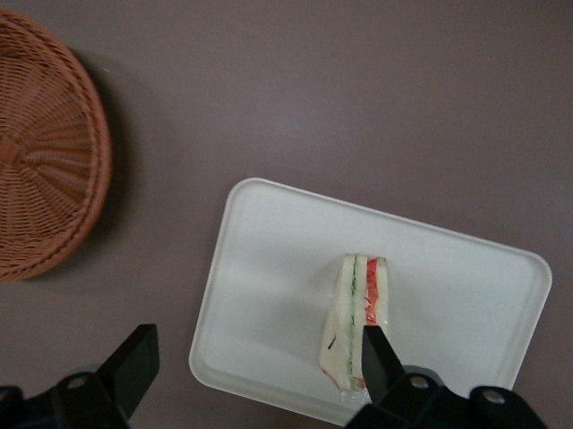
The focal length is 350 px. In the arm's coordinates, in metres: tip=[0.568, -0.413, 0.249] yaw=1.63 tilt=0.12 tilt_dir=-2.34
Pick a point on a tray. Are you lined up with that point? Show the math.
Tray: pixel (269, 268)
Spot straight below the gripper: (294, 247)
Error right in the picture ≈ -0.031 m
Error up in the picture ≈ -0.025 m
Picture right, in the arm's axes = (cos(yaw), sin(yaw)) = (cos(1.63), sin(1.63)) = (-0.059, 0.998)
Picture up, in the arm's axes = (-sin(yaw), cos(yaw)) = (-0.998, -0.059)
Move = error right × picture right + error up × picture up = -0.031 × (-0.059, 0.998) + (-0.025) × (-0.998, -0.059) = (0.027, -0.029) m
Goal = tip + move = (0.568, -0.413) + (0.027, -0.029) = (0.595, -0.442) m
Length of the move = √(0.027² + (-0.029)²) = 0.040 m
Lined up (within 0.02 m)? 0.040 ≥ 0.02, so no
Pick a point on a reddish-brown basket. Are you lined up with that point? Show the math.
Reddish-brown basket: pixel (40, 143)
Spot straight below the gripper: (294, 247)
Error right in the picture ≈ -0.295 m
Error up in the picture ≈ 0.125 m
Picture right, in the arm's axes = (cos(yaw), sin(yaw)) = (cos(1.63), sin(1.63)) = (-0.059, 0.998)
Picture up, in the arm's axes = (-sin(yaw), cos(yaw)) = (-0.998, -0.059)
Move = error right × picture right + error up × picture up = -0.295 × (-0.059, 0.998) + 0.125 × (-0.998, -0.059) = (-0.107, -0.302) m
Goal = tip + move = (0.568, -0.413) + (-0.107, -0.302) = (0.461, -0.715) m
Length of the move = √((-0.107)² + (-0.302)²) = 0.320 m
Lined up (within 0.02 m)? 0.320 ≥ 0.02, so no
